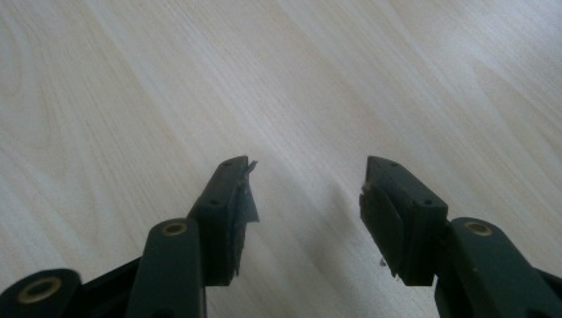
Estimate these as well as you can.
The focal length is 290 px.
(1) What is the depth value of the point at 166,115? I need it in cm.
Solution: The camera is 13 cm from the point at 166,115.
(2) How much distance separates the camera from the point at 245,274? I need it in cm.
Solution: The point at 245,274 sits about 12 cm away.
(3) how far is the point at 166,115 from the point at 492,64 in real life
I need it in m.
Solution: Somewhere around 0.17 m.
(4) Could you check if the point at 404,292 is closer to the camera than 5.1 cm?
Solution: no
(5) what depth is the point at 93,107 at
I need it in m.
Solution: The camera is 0.13 m from the point at 93,107.
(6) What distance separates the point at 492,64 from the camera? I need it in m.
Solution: 0.15 m.
